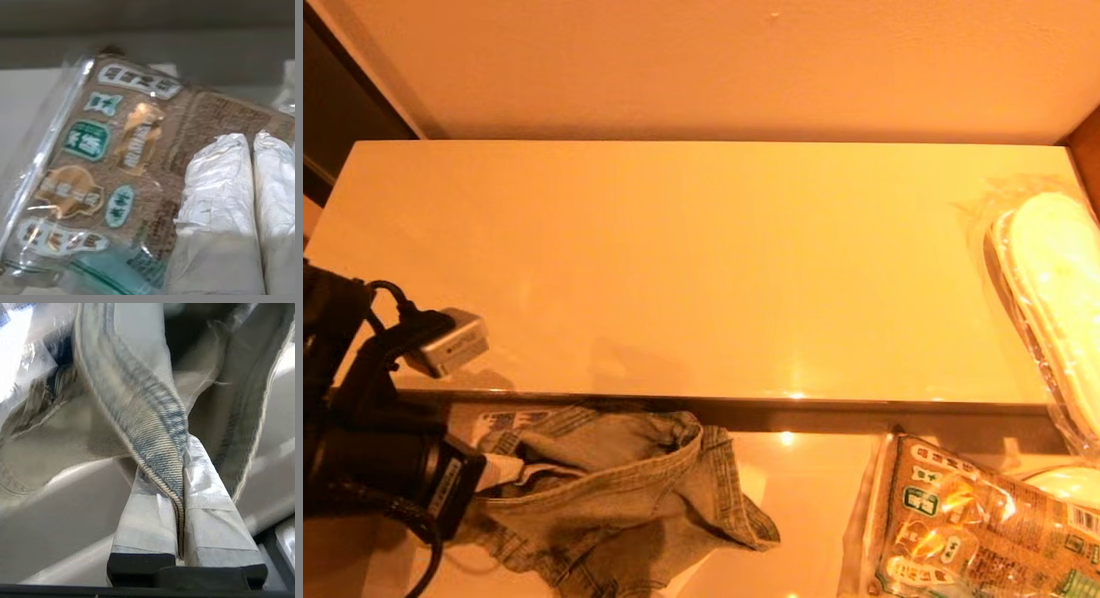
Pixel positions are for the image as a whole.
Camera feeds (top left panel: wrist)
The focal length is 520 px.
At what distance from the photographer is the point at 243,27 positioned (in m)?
0.428

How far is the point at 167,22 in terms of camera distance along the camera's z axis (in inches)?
16.89

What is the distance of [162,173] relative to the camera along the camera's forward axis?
349mm

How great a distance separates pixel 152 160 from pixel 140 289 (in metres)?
0.087

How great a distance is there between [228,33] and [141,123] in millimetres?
127

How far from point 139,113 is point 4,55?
0.548 ft

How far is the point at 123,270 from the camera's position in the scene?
1.092 feet

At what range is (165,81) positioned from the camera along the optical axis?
37.1 cm

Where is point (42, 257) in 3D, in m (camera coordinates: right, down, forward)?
(-0.070, 0.075, 0.355)

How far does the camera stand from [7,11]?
431 mm

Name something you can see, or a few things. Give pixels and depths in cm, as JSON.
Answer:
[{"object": "brown food bag", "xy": [98, 188], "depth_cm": 36.0}]

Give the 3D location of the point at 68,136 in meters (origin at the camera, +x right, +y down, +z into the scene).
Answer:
(-0.055, -0.007, 0.376)

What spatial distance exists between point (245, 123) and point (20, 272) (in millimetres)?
183

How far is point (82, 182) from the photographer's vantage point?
36.3 cm

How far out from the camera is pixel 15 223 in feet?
1.217
